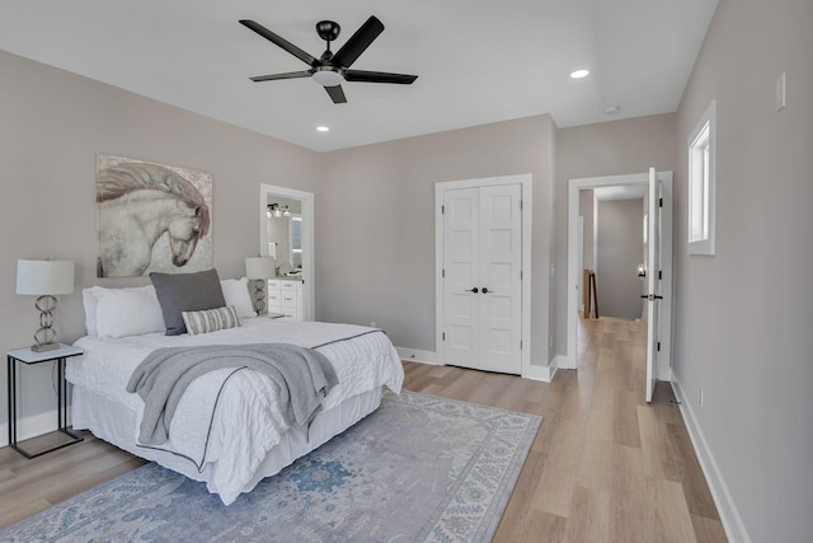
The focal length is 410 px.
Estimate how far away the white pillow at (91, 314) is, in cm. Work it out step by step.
Opposite edges: (96, 286), (87, 335)
Physical size ≈ 37.8 cm
Size in pixels = sqrt((96 - 87)^2 + (335 - 286)^2) = 50 px
Distance from the camera = focal length * physical size / size in pixels = 410 * 37.8 / 50 = 310.0 cm
